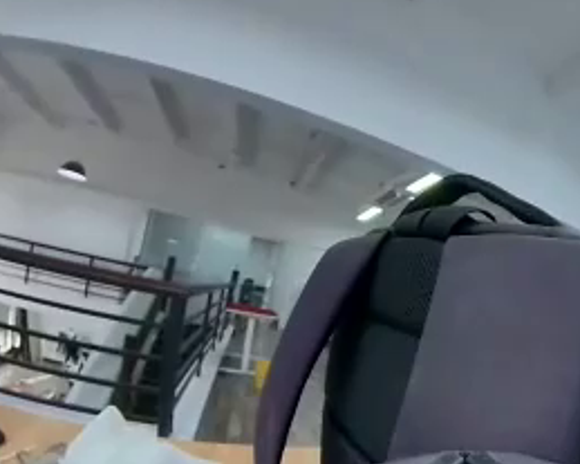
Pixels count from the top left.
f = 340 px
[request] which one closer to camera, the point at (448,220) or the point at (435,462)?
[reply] the point at (435,462)
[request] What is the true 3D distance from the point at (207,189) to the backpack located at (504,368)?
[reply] approx. 668 centimetres
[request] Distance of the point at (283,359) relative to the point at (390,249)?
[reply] approx. 13 centimetres
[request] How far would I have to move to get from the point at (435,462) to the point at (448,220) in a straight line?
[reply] approx. 14 centimetres
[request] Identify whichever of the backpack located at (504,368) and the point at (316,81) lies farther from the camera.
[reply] the point at (316,81)
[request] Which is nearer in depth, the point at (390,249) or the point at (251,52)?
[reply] the point at (390,249)
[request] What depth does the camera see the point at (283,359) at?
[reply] approx. 28 centimetres
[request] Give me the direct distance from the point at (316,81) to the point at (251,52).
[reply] approx. 45 centimetres
